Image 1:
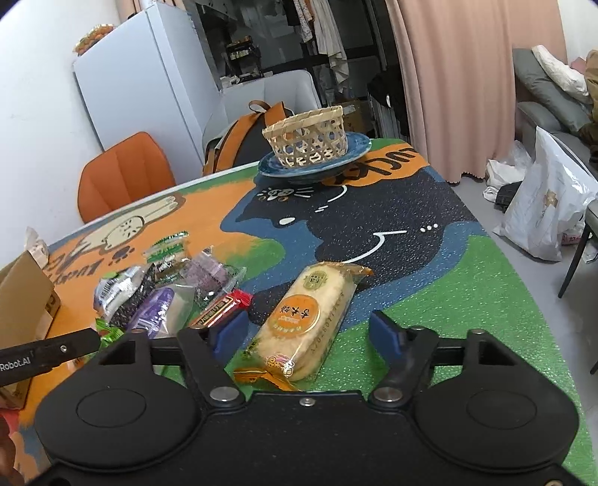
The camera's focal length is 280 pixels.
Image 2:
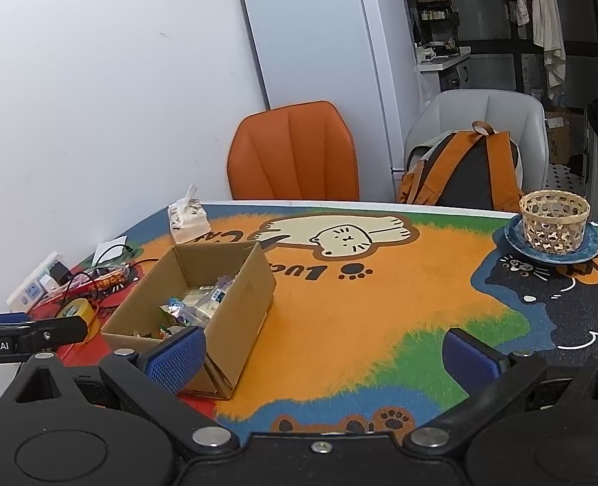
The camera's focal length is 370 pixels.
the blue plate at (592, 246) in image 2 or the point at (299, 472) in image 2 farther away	The blue plate at (592, 246) in image 2
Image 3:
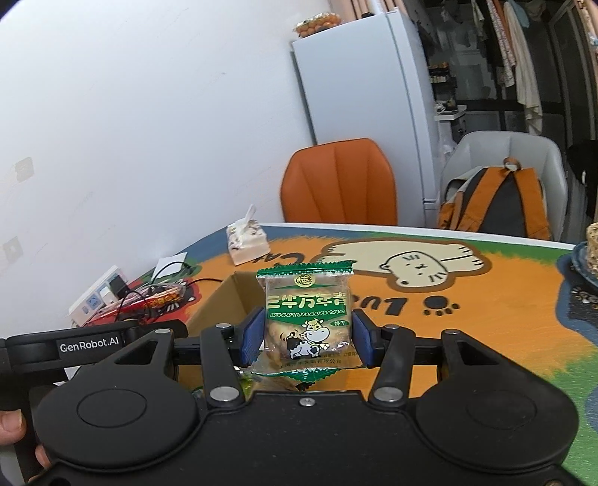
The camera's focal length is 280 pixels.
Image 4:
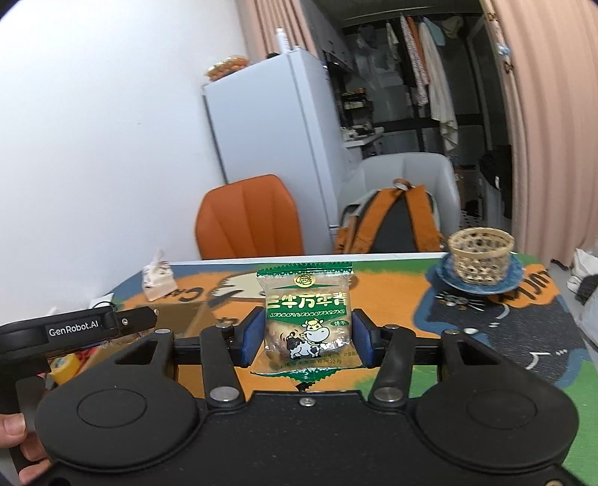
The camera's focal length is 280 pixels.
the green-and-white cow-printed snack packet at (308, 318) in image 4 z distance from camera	13 cm
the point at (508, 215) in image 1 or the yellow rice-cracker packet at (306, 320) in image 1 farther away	The point at (508, 215) in image 1
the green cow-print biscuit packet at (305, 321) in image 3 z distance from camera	13 cm
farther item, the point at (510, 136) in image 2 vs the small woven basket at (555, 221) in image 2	The point at (510, 136) in image 2
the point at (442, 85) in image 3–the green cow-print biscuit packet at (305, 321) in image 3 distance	315 cm
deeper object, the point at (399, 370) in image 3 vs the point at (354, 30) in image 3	The point at (354, 30) in image 3
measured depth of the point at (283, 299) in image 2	55 cm
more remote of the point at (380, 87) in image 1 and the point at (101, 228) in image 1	The point at (380, 87) in image 1
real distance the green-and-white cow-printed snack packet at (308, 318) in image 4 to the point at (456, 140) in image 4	260 cm
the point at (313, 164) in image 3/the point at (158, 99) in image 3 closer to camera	The point at (158, 99) in image 3
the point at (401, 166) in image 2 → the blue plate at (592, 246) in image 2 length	93 cm
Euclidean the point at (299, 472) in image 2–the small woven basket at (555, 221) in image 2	50 cm
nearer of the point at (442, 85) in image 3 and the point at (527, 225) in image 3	The point at (527, 225) in image 3
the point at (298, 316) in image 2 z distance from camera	50 cm
